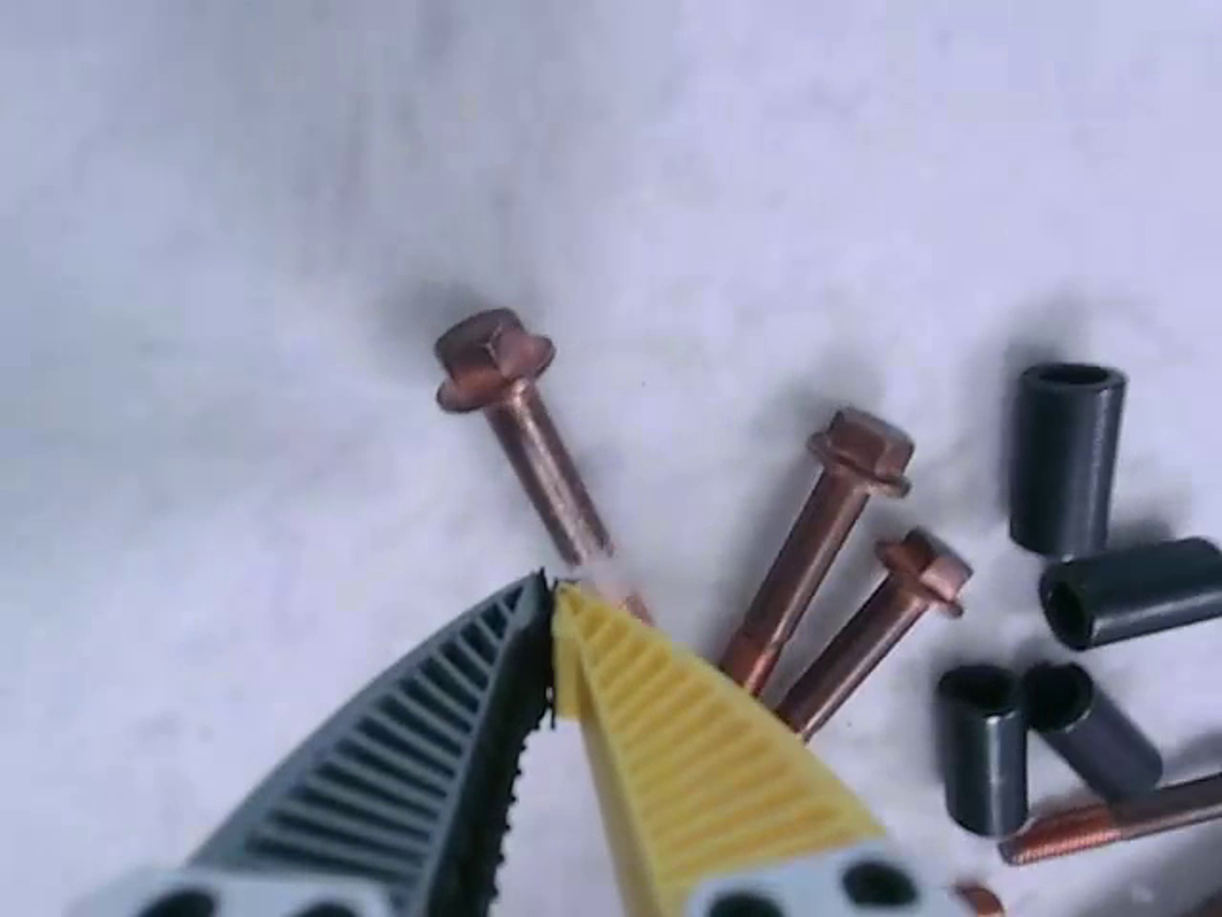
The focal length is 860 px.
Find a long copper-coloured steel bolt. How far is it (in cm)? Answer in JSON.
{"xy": [863, 453], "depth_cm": 15.3}
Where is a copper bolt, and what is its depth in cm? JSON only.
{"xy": [1173, 807], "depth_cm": 20.8}
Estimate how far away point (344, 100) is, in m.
0.14
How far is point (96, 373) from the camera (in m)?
0.14
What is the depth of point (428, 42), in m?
0.14
